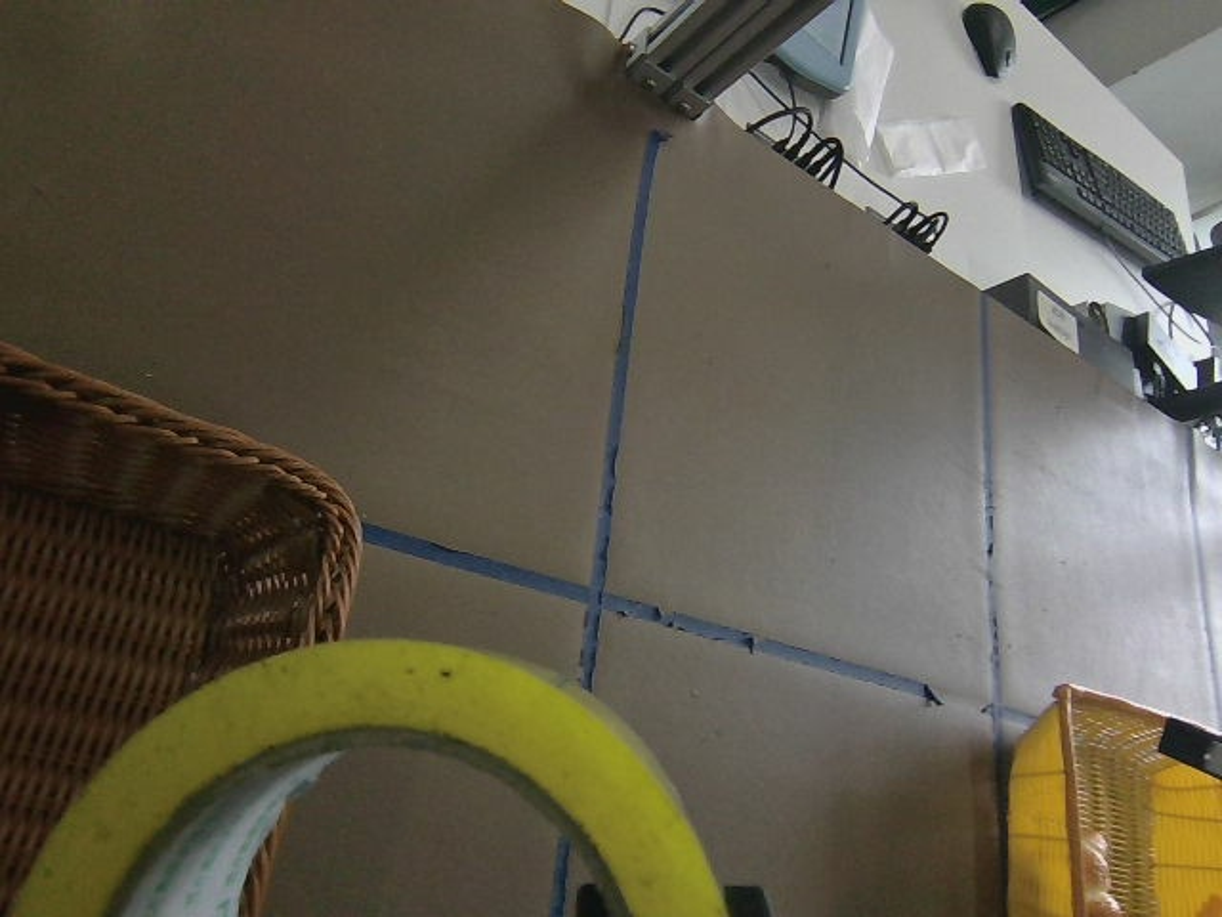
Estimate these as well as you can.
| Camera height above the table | 0.434m |
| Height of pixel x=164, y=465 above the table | 0.049m |
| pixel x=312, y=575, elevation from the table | 0.062m |
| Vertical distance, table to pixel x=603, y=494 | 0.000m |
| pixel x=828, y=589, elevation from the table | 0.000m |
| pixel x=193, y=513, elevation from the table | 0.026m |
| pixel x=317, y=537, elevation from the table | 0.063m |
